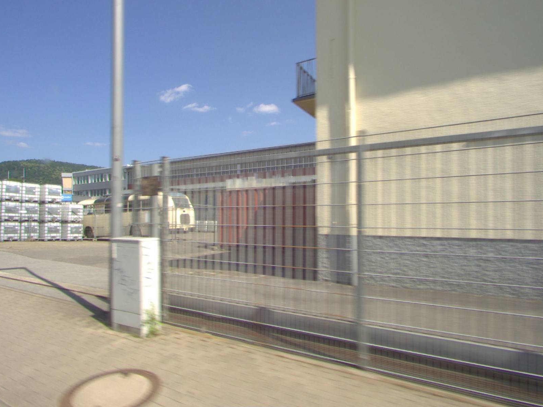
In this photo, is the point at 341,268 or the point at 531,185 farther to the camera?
the point at 341,268

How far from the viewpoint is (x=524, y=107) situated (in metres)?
5.59

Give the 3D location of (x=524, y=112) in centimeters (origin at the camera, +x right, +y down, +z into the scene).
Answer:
(402, -138, 559)

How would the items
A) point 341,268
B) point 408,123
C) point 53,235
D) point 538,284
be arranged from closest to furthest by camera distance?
point 538,284, point 408,123, point 341,268, point 53,235

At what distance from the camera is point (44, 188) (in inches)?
795

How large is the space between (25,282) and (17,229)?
51.8 feet

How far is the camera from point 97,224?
21644mm

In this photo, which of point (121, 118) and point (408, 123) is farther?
point (408, 123)

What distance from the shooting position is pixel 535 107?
5.53 m

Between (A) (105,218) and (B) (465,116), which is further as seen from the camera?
(A) (105,218)

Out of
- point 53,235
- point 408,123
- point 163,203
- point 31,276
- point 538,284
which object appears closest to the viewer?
point 163,203

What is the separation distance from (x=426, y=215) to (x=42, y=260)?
1136 centimetres

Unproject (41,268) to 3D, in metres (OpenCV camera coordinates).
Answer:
(-6.26, 1.71, 8.73)

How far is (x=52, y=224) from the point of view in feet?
66.1

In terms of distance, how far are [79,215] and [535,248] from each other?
22.6m

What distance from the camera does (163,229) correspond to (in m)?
4.26

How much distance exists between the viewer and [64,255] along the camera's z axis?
12019 mm

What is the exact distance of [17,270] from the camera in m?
8.25

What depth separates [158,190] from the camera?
4260mm

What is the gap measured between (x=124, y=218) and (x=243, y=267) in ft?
19.4

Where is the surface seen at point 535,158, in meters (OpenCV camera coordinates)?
(4.10, -0.67, 5.47)

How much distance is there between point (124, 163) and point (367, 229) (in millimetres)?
3088

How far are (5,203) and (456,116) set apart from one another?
73.5 ft
